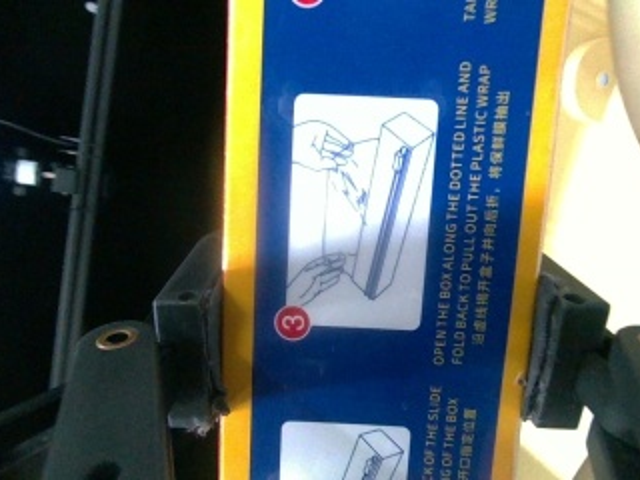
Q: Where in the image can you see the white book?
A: This photo doesn't show any white book.
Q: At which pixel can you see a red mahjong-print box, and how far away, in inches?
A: I can't see the red mahjong-print box here.
Q: In this picture, how far from the camera is the box at (493,201)? (Unit: inches)
A: About 3.0 in from the camera.
Q: I'm checking: the spot at pixel (281,427) further than 2 in from the camera?
A: yes
